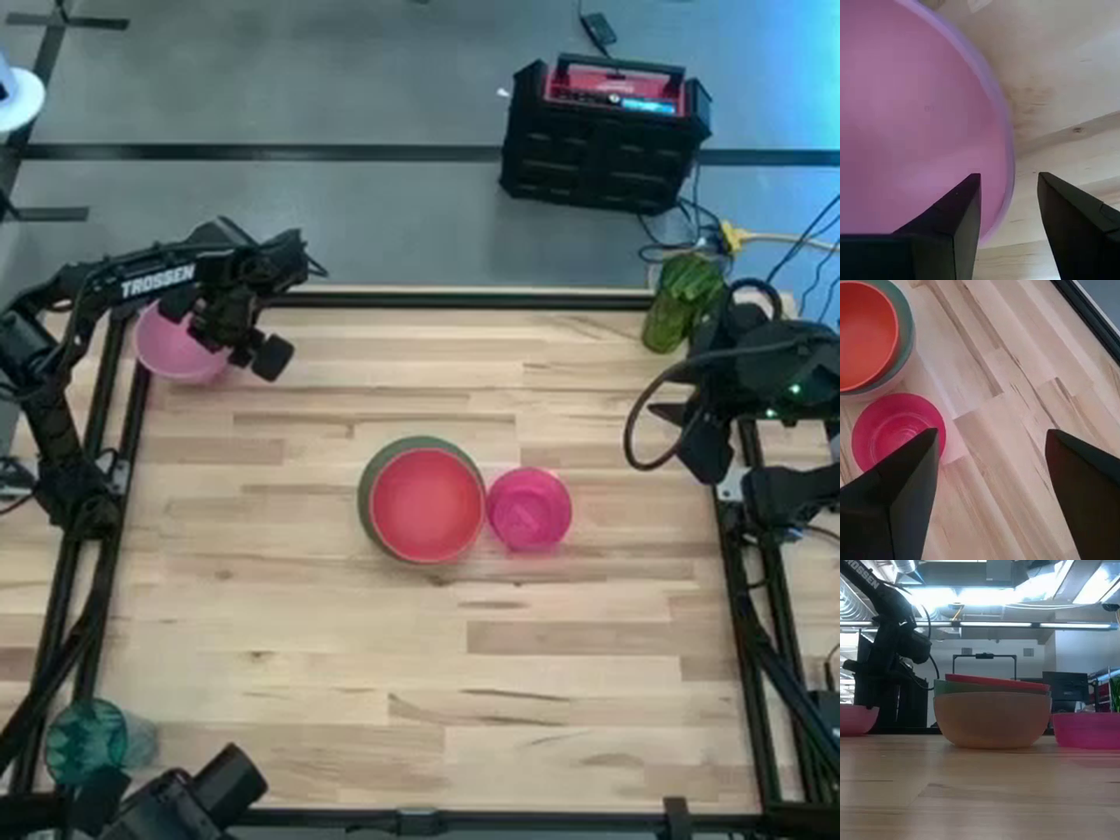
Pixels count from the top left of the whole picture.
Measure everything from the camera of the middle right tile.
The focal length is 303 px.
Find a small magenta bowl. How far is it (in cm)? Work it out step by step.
Location: (897, 430)
Edge pixels: (852, 437), (943, 421)
Size in pixels = √((943 - 852)² + (437 - 421)²) = 92 px
Physical size ≈ 11.9 cm
Distance = focal length · physical size / size in pixels = 303 · 11.9 / 92 = 39.2 cm
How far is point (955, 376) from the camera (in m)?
0.461
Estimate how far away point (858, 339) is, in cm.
43.6
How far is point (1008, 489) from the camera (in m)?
0.398
